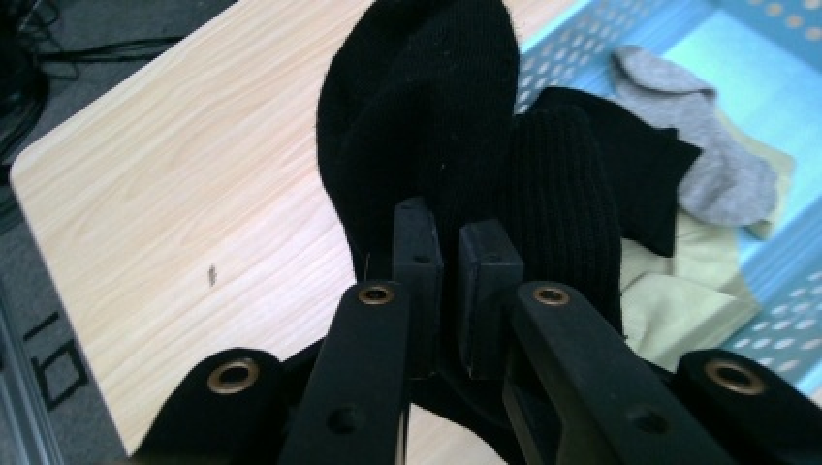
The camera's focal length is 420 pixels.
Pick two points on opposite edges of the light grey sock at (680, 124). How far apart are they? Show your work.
True size ~ 14.5 cm
Edge pixels: (625, 48), (751, 222)
Size in the image = sqrt((751 - 625)**2 + (222 - 48)**2) = 215 px
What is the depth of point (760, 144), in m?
0.278
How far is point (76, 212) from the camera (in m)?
0.350
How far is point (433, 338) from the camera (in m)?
0.088
